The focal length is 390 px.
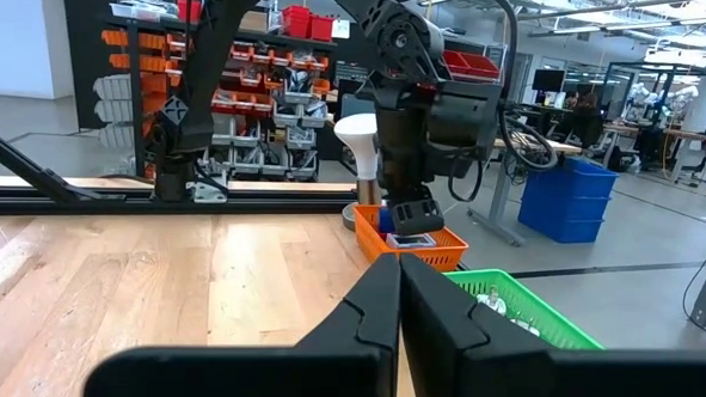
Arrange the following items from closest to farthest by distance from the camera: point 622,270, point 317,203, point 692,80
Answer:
point 317,203
point 622,270
point 692,80

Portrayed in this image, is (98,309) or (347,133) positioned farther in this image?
(347,133)

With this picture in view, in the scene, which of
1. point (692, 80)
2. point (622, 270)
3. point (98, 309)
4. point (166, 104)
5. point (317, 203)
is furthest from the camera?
point (692, 80)

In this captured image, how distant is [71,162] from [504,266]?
3208 millimetres

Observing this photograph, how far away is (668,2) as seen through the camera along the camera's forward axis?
4194 mm

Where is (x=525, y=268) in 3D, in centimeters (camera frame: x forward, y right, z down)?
(255.1, 114.9, 46.7)

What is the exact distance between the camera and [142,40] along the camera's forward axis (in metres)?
2.262

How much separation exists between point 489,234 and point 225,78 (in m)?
2.218

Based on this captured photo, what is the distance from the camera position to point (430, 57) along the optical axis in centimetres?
38.3

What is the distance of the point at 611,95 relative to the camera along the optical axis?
4797mm

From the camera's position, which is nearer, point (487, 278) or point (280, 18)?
point (487, 278)

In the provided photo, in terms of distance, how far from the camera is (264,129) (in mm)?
2281

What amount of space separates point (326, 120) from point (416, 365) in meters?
2.285

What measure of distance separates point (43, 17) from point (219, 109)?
117.12 inches

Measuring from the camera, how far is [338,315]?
0.225 feet

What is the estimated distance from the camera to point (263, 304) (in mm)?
421

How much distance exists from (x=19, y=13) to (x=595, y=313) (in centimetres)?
532.2

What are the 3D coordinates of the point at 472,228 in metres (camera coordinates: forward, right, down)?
(3.123, 0.971, 0.248)

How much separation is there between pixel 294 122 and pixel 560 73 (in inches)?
143.44

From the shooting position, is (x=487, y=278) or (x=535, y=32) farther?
(x=535, y=32)

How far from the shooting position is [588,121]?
11.503 ft

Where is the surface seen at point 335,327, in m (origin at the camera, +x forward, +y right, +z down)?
(0.064, -0.003, 0.021)

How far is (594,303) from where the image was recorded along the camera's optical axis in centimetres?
220.4
